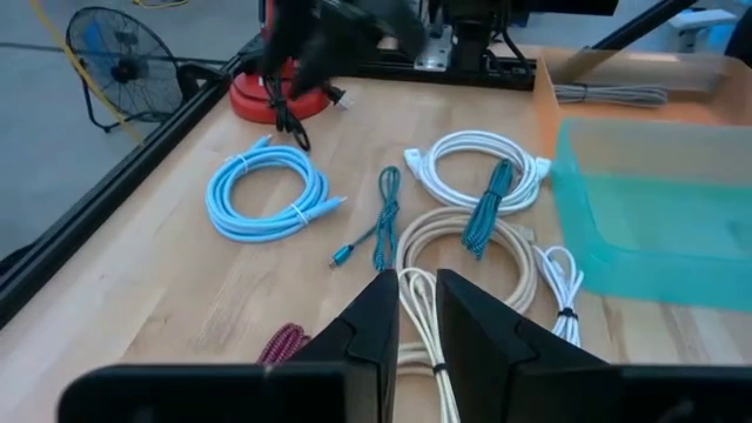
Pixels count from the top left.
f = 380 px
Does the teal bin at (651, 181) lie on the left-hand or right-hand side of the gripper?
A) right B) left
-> A) right
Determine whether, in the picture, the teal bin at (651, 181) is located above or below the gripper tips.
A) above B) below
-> A) above
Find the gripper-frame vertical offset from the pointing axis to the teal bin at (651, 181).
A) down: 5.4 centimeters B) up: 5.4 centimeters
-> A) down: 5.4 centimeters
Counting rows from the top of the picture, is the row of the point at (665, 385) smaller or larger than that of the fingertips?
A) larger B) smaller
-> A) larger
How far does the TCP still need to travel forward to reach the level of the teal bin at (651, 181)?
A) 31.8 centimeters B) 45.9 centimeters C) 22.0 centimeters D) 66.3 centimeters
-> A) 31.8 centimeters
